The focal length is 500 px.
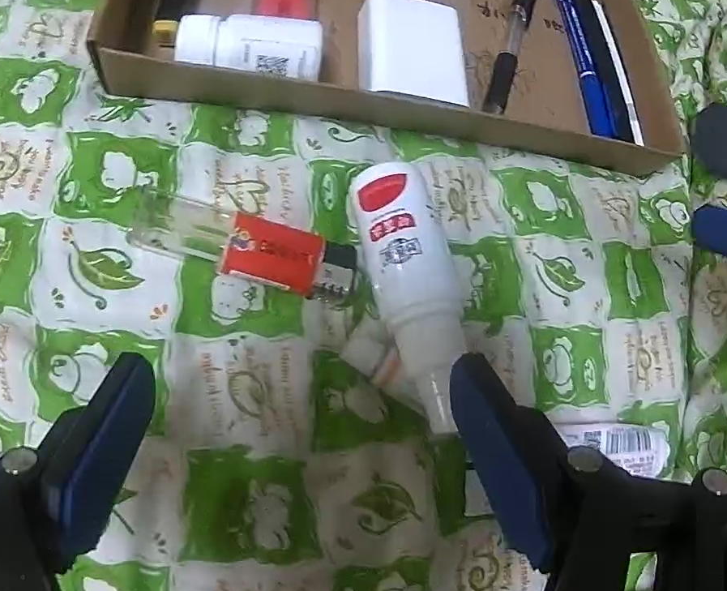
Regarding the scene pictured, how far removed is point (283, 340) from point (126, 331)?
52 mm

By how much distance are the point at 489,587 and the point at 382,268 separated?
128mm

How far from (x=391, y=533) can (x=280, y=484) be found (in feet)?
0.140

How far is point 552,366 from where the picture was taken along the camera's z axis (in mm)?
198

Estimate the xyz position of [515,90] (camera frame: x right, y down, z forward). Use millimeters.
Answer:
(83, -105, 240)

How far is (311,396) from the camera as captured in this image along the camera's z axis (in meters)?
0.164

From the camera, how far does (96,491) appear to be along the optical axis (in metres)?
0.072

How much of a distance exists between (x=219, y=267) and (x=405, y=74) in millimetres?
108

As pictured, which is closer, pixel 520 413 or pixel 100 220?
pixel 520 413

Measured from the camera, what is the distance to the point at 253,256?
0.166 m

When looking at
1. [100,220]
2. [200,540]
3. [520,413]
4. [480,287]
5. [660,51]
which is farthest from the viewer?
[660,51]

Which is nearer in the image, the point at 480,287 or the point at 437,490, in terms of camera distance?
the point at 437,490

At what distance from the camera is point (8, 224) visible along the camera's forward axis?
0.141 meters

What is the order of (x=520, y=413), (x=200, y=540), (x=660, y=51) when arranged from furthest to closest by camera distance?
(x=660, y=51) > (x=200, y=540) > (x=520, y=413)

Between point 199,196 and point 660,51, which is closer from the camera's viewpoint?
point 199,196

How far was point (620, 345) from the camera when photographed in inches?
8.20

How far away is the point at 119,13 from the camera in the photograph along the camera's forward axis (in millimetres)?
161

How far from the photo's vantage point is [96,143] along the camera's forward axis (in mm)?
160

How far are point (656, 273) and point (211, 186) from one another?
215mm

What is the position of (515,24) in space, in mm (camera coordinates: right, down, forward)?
(90, -147, 241)

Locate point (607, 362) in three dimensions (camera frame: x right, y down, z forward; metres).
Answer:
(0.110, 0.033, 0.205)

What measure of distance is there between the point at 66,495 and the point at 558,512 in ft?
0.252

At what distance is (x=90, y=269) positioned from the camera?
147 mm
